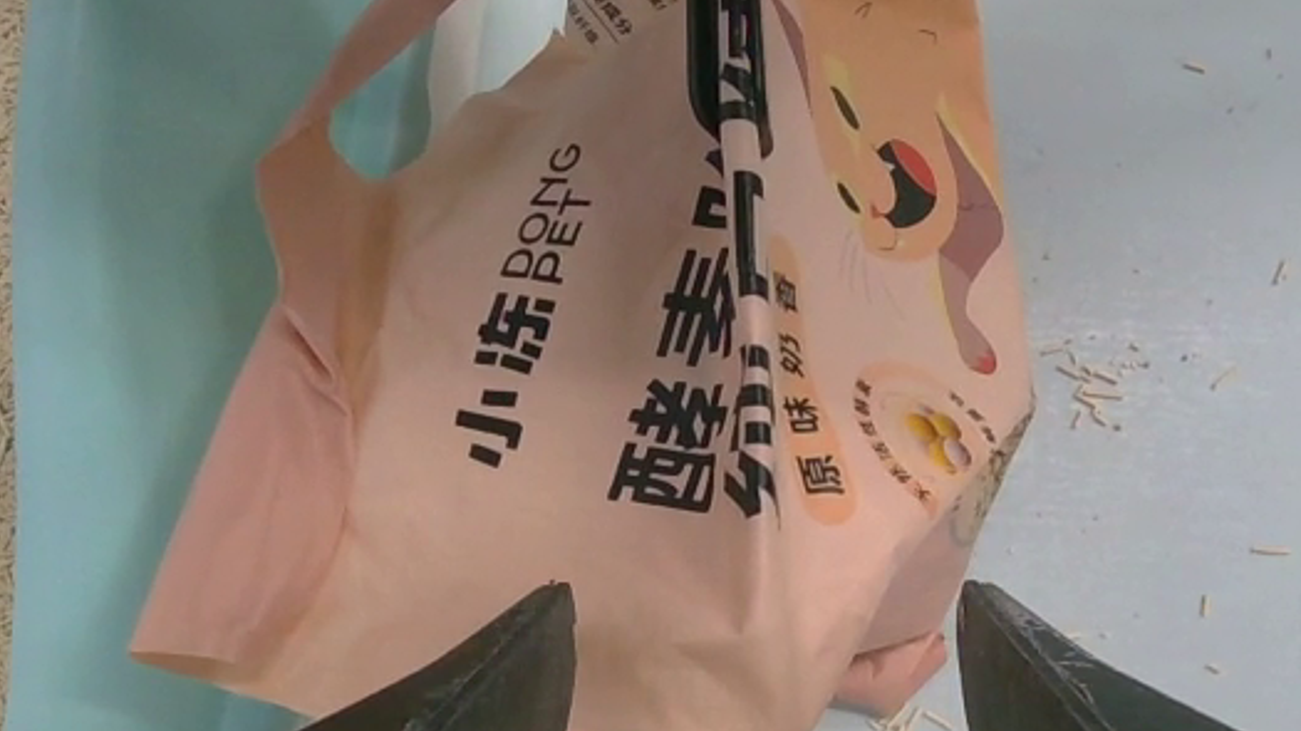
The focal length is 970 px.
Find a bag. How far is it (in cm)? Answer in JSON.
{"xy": [670, 343], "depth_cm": 17.7}
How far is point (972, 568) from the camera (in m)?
0.307
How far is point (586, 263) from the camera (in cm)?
18.3
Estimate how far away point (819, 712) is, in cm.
15.8
